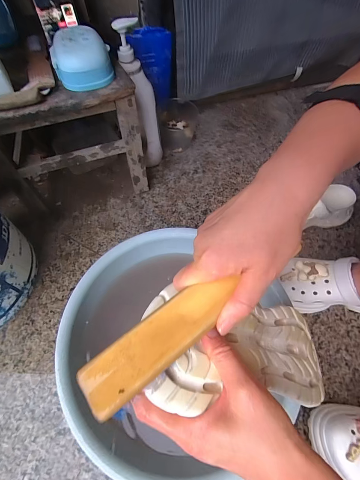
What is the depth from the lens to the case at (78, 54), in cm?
43.1
